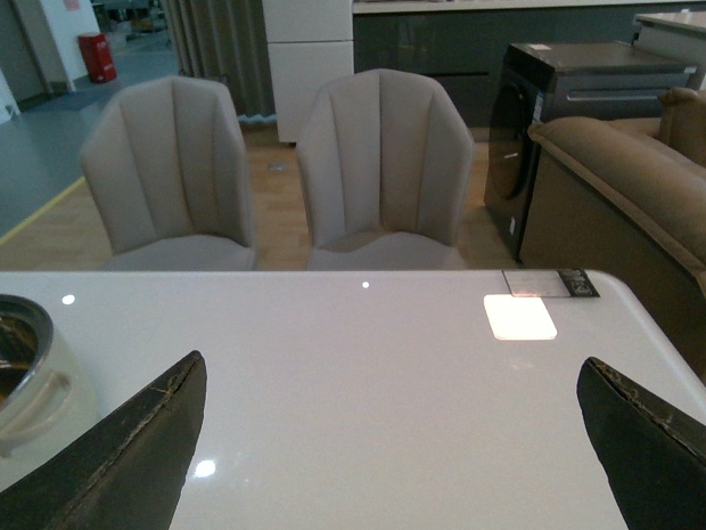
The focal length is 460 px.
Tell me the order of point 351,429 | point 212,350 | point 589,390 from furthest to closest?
point 212,350
point 351,429
point 589,390

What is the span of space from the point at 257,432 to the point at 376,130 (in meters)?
0.930

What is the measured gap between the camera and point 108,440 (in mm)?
71

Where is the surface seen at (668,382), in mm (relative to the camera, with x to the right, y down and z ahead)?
(399, 148, 564)

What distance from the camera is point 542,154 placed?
175.8cm

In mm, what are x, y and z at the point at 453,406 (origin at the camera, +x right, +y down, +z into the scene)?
(120, 168, 534)

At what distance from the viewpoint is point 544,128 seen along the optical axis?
1.683 m

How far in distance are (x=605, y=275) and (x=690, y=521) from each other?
0.784 m

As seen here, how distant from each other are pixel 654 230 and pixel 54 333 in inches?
48.36

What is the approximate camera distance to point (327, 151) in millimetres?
1215

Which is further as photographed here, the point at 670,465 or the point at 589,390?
the point at 589,390

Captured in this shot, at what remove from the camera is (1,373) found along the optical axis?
49.8 cm

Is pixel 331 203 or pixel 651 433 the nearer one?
pixel 651 433

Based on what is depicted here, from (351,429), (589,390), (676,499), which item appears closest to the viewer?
(676,499)

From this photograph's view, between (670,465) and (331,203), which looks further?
(331,203)

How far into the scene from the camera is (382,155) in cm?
127.2

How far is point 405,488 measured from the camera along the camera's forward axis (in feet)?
1.452

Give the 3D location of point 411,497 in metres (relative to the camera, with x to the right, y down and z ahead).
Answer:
(0.057, 0.225, 0.434)

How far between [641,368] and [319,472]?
43.8 cm

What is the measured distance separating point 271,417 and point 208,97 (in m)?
0.958

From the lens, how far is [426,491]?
440 millimetres

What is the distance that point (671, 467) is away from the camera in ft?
0.243
